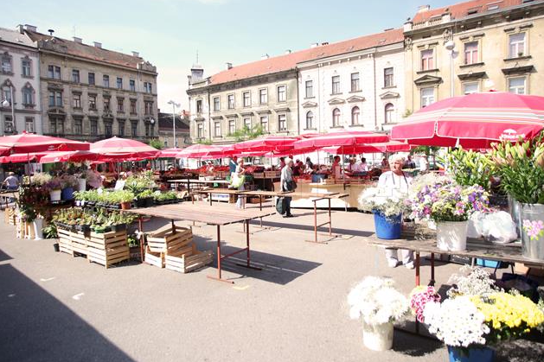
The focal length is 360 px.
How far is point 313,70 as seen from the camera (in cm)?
3866

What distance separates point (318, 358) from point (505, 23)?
3381 centimetres

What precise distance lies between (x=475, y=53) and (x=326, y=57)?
13448mm

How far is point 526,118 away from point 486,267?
9.70ft

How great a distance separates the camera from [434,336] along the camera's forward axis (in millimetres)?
3992

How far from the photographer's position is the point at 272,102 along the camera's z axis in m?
42.0

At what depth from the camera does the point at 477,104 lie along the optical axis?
4490mm

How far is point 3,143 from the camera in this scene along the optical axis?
8913 mm

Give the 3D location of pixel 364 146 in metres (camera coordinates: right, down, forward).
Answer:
(4.36, -1.65, 17.24)

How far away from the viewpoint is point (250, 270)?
6.38 meters

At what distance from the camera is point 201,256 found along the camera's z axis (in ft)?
21.9

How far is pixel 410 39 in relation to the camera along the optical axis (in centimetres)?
3233

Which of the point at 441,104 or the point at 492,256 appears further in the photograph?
the point at 441,104

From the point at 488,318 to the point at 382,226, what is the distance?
1.33 m

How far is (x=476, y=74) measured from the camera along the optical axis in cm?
2983

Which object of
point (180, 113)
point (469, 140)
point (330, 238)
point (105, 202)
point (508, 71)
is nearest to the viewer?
point (469, 140)

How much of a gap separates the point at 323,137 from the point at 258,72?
34.6 meters

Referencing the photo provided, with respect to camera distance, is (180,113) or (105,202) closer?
(105,202)

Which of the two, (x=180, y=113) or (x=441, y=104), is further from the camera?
(x=180, y=113)

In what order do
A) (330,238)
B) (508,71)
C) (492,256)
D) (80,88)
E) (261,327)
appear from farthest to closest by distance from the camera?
(80,88) > (508,71) > (330,238) > (261,327) > (492,256)

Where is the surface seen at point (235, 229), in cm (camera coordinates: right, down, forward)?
(-103, 136, 1026)

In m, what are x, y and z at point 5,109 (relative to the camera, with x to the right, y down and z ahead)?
(-27.92, -7.53, 36.85)

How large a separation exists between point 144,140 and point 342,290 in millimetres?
50433
